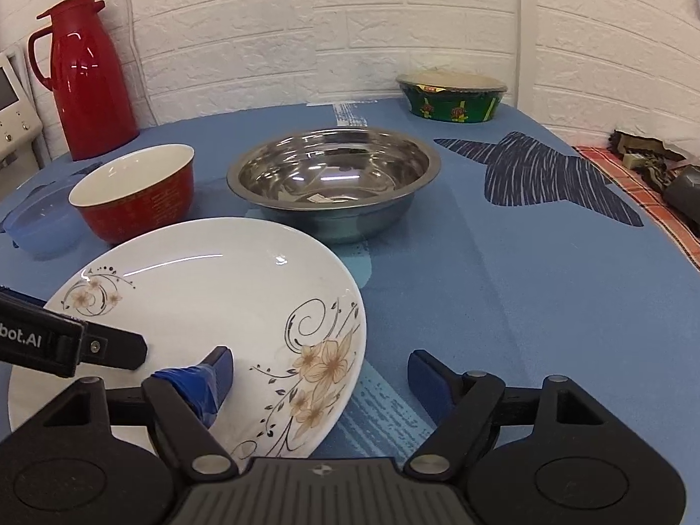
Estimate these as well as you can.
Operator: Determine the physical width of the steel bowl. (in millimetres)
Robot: Width-wise, the steel bowl comes in at 122 millimeters.
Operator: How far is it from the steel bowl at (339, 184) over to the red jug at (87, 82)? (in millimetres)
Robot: As the crow flies, the steel bowl at (339, 184) to the red jug at (87, 82) is 509 millimeters.
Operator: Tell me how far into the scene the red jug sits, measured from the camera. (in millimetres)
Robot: The distance between the lens and the red jug is 475 millimeters.
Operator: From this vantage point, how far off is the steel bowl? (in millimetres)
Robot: The steel bowl is at a depth of 286 millimeters.
